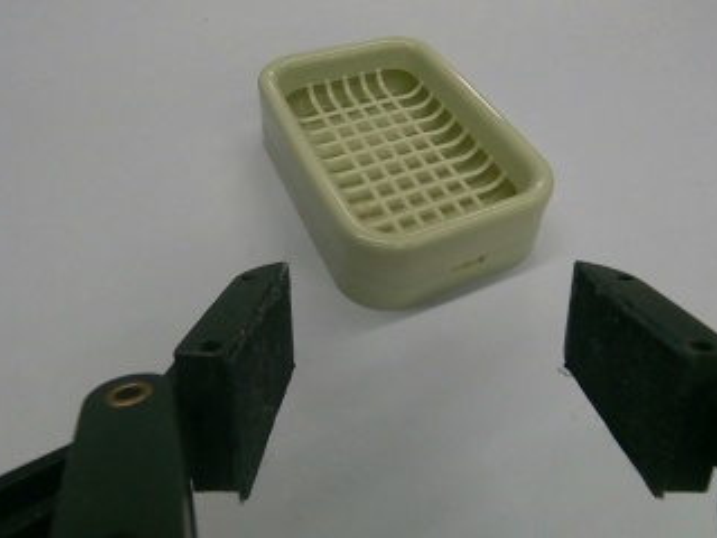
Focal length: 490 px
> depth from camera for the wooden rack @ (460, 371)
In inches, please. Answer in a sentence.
I'd need a view that shows the wooden rack, and this one doesn't.
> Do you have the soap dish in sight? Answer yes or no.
Yes.
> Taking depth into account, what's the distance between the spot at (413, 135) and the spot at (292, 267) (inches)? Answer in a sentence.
That's roughly 3.3 inches.
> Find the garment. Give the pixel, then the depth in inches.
I can't spot any garment.
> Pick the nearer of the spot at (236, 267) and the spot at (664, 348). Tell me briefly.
Closer: the spot at (664, 348)
